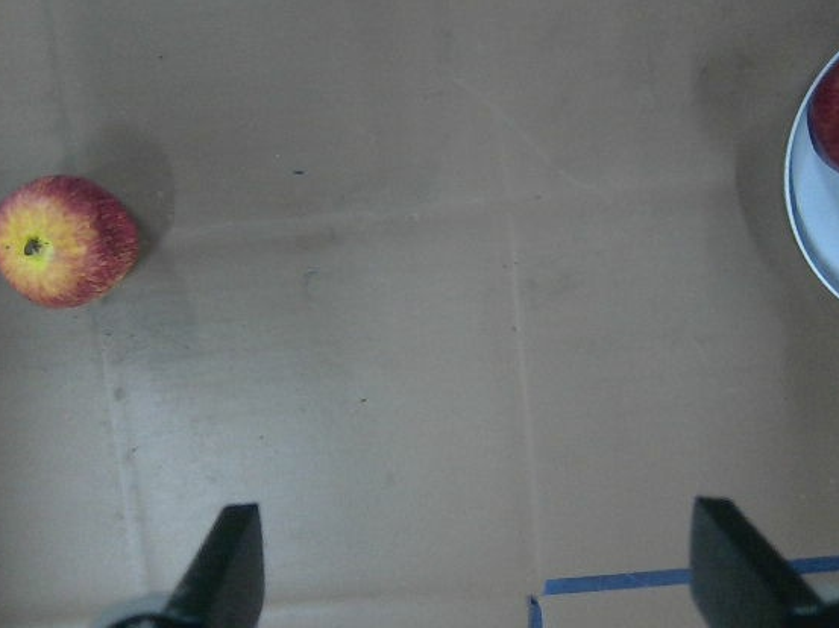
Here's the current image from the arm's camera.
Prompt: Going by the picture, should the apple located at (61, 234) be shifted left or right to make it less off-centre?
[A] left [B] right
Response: [B] right

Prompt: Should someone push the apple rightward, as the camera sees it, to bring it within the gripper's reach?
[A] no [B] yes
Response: [B] yes

